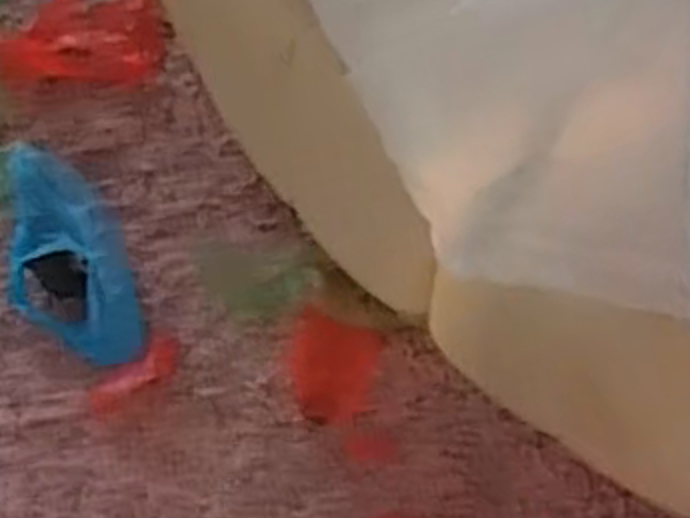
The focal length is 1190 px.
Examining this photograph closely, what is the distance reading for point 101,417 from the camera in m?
1.178

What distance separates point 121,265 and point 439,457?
0.378 metres

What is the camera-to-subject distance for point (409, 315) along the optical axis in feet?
3.924

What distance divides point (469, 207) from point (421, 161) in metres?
0.047

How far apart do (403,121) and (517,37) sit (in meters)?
0.100

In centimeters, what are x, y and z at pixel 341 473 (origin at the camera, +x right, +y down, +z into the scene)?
(-0.6, 21.0, 116.5)

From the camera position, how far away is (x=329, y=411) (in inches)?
46.52

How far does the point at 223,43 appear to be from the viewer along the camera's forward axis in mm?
1126

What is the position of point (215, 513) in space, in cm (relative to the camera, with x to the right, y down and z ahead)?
(-12.8, 25.0, 115.1)

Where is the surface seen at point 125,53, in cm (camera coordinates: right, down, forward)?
(-25.2, -23.5, 134.0)

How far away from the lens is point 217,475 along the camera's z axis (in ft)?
3.808

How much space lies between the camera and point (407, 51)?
81.0 centimetres

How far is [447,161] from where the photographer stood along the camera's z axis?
84.0 cm

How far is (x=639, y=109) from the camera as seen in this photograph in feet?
2.580

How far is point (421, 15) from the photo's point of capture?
2.610ft
